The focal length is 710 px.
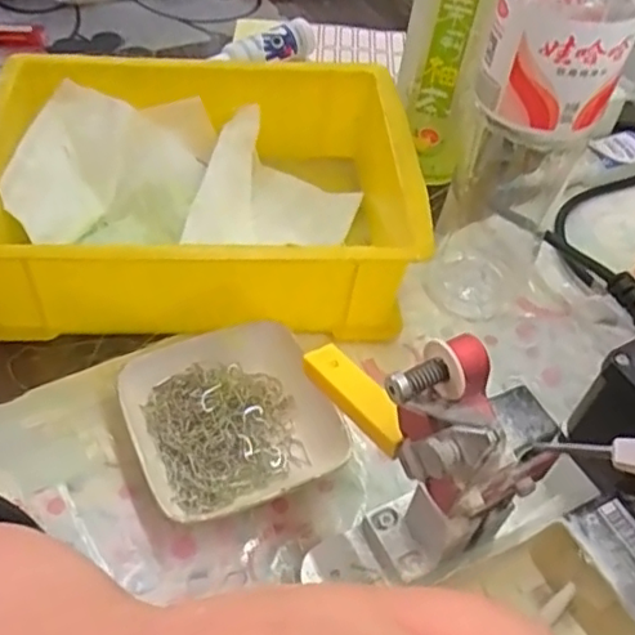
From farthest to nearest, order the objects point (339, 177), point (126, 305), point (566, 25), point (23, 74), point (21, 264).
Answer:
point (339, 177)
point (23, 74)
point (126, 305)
point (21, 264)
point (566, 25)

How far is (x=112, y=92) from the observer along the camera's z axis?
44.5cm

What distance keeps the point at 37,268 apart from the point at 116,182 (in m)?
0.117

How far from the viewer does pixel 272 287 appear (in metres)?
0.373

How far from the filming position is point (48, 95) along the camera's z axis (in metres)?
0.431

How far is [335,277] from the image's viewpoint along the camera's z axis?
0.362 m

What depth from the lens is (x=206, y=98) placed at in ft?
1.517

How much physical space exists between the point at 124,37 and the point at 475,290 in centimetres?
38.5

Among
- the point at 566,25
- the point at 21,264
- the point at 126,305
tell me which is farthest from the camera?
the point at 126,305

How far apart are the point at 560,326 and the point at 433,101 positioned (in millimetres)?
161

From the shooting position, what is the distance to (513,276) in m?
0.439

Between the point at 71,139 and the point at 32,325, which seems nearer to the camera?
the point at 32,325

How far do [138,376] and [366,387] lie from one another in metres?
0.135

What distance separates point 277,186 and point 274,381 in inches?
5.67

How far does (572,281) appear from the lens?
452 mm

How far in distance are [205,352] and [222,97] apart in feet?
0.606

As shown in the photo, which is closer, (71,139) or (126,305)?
(126,305)

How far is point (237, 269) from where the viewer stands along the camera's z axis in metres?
0.356

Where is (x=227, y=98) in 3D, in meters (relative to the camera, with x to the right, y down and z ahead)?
(-0.059, -0.143, 0.465)

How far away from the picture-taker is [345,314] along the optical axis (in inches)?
15.40

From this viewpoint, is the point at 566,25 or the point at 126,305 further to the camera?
the point at 126,305

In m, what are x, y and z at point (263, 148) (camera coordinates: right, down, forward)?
(-0.039, -0.121, 0.511)

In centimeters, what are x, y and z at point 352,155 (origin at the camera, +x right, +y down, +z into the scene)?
(2.4, -11.4, 50.3)
